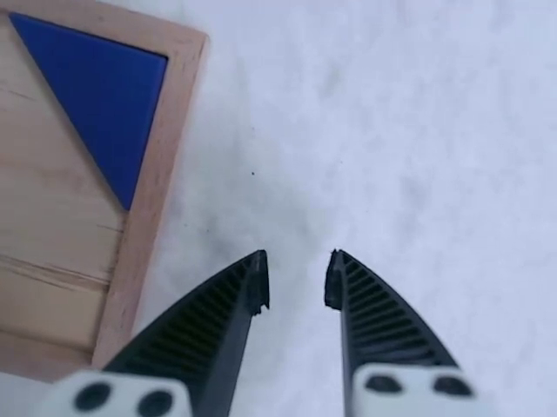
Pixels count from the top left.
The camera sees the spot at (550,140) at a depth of 13.3 cm.
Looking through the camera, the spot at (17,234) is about 13.1 cm away.
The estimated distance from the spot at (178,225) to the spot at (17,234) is 5.3 cm.
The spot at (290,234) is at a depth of 13.4 cm.
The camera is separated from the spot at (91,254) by 13.2 cm.
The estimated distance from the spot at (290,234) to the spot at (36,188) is 8.4 cm.
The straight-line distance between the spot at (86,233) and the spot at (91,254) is 0.7 cm.
